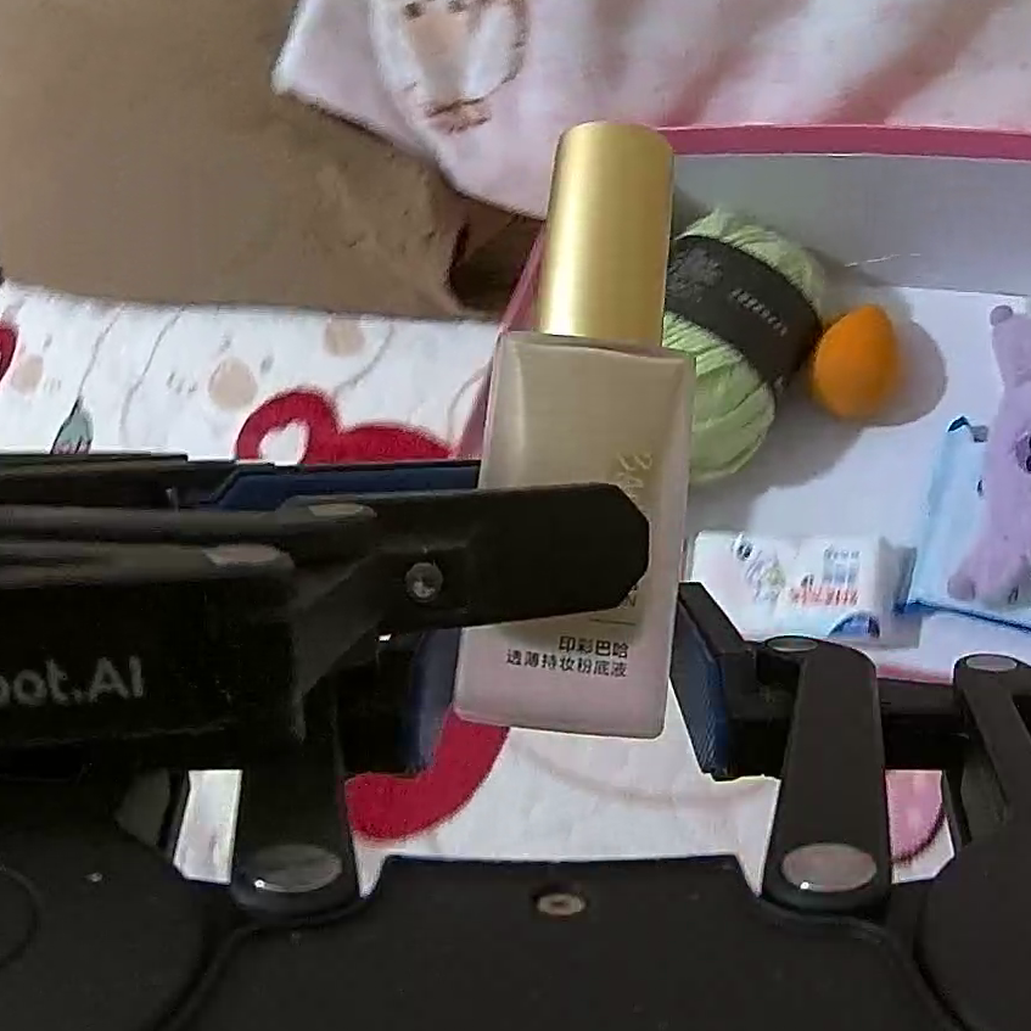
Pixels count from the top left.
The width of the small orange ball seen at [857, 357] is four centimetres.
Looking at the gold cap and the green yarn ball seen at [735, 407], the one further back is the green yarn ball.
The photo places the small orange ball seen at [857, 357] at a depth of thirty-six centimetres.
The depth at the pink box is thirty-five centimetres.
